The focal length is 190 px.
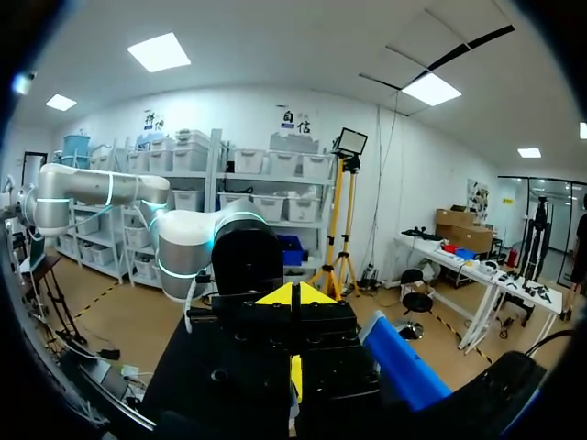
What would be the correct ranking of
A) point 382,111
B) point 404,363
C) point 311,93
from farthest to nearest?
point 382,111 > point 311,93 > point 404,363

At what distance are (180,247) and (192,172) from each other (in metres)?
1.66

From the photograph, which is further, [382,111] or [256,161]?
[382,111]

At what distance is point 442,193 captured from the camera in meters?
2.69

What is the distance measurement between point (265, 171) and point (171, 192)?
102.7 centimetres

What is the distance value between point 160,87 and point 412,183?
3.97 m

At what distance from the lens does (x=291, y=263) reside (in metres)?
1.82

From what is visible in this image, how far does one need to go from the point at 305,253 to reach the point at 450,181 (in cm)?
300.9

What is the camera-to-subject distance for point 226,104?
6.759 feet

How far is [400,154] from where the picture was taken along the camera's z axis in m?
2.48

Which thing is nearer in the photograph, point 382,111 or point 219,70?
point 219,70

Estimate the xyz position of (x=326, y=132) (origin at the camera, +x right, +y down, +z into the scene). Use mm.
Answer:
(362, -1033, 2282)

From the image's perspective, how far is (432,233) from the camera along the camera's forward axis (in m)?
2.72

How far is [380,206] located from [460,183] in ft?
7.07

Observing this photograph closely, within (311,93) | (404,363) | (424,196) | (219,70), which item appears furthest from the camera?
(424,196)

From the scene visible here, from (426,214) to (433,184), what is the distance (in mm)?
528

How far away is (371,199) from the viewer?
2.46 meters

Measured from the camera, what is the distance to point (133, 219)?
1.94 m

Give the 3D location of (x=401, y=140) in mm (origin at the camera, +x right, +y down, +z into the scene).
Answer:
(1556, -1101, 2457)

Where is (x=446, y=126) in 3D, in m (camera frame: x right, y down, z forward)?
(2.544, -1.507, 2.322)

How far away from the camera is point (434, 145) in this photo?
2.57 meters

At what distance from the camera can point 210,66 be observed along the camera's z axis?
1.55m
